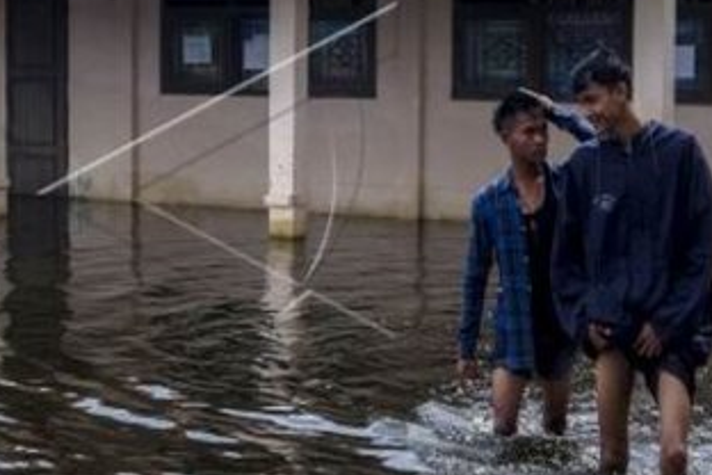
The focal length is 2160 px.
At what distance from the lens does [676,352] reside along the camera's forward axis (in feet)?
26.1

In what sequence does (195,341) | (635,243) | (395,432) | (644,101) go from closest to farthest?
(635,243) < (395,432) < (195,341) < (644,101)

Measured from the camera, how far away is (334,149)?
65.1 ft

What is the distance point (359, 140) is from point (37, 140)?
419 cm

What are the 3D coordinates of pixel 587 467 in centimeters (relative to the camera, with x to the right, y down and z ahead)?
(92, 91, 871)

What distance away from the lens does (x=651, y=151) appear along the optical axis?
7.92 meters

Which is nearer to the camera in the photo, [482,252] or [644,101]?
[482,252]

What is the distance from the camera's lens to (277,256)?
1682cm

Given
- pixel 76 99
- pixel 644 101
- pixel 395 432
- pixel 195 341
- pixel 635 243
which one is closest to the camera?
pixel 635 243

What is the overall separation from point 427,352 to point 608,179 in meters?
4.01

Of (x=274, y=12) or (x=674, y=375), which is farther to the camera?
(x=274, y=12)

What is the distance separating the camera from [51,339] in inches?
482

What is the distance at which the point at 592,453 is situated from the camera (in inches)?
353

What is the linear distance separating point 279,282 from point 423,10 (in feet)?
16.5

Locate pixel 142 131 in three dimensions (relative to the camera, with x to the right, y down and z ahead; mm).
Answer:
(-2122, -1056, 21406)

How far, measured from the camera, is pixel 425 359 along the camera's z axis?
11.6m

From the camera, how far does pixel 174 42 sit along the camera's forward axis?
21.0 meters

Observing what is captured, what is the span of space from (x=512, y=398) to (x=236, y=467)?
3.86ft

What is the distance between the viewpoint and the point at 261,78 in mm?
20020

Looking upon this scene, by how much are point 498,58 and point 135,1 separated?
13.5 feet

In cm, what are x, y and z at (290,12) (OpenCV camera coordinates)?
(-55, -189, 1814)

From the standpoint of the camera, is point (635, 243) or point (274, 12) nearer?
point (635, 243)

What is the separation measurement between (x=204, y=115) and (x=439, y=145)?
2697 mm
